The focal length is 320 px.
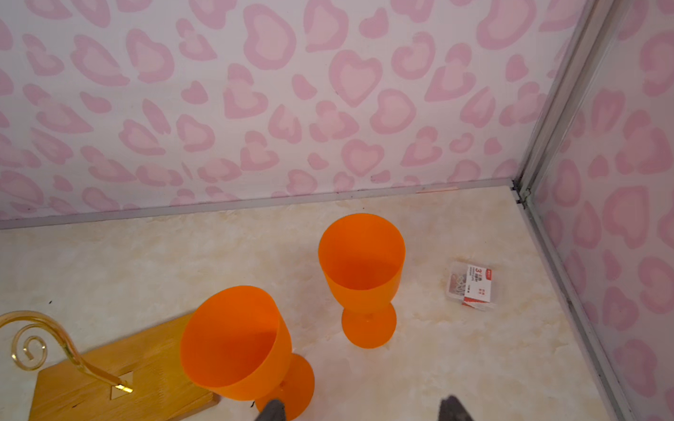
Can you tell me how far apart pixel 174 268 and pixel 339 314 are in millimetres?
279

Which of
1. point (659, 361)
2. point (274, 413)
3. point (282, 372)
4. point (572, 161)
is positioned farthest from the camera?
point (572, 161)

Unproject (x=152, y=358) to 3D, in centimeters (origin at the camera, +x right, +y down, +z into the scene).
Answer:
(-23.4, 17.9, 41.3)

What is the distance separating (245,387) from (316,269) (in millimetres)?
247

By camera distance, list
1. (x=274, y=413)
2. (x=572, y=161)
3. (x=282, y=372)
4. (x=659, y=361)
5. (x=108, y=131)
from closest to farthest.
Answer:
(x=274, y=413)
(x=282, y=372)
(x=659, y=361)
(x=572, y=161)
(x=108, y=131)

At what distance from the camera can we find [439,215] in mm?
523

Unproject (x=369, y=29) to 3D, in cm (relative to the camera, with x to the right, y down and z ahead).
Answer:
(4.3, -21.2, 41.8)

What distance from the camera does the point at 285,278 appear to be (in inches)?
19.07

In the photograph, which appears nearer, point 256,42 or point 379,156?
point 256,42

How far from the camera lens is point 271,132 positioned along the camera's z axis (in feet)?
1.719

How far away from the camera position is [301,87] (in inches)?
18.60

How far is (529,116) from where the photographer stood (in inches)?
19.39

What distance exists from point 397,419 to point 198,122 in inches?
18.78

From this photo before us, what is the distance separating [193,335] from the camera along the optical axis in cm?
27.9

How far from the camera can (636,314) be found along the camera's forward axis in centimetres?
35.6

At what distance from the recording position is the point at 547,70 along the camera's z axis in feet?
1.453

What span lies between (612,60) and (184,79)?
1.826ft

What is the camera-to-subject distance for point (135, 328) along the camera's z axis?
0.466 m

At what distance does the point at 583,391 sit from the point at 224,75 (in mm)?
587

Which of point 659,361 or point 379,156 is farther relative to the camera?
point 379,156

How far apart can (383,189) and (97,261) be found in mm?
497

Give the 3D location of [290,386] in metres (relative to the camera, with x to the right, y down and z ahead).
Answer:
(-0.056, 0.204, 0.384)
